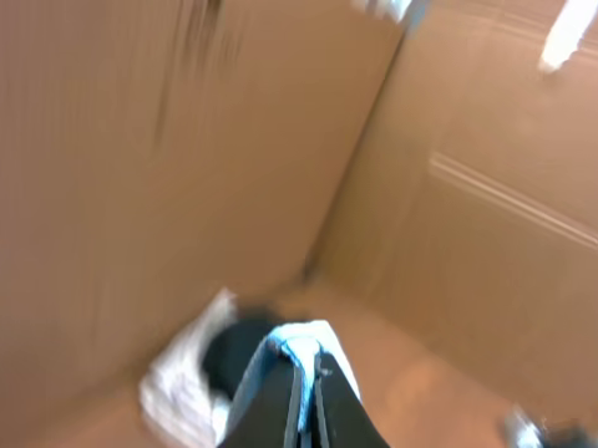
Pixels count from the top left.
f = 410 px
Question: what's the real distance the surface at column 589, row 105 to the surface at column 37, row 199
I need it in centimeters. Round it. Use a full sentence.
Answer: A straight line from the surface at column 589, row 105 to the surface at column 37, row 199 would be 95 cm long.

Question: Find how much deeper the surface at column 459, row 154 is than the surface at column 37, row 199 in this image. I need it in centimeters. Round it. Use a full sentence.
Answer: The distance from the camera to the surface at column 459, row 154 exceeds that to the surface at column 37, row 199 by 51 cm.

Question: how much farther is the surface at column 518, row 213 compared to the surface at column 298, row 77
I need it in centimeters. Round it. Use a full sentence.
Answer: The camera's distance to the surface at column 518, row 213 is greater than its distance to the surface at column 298, row 77 by 23 cm.

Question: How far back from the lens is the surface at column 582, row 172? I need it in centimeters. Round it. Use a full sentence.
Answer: The distance from the camera to the surface at column 582, row 172 is 82 cm.

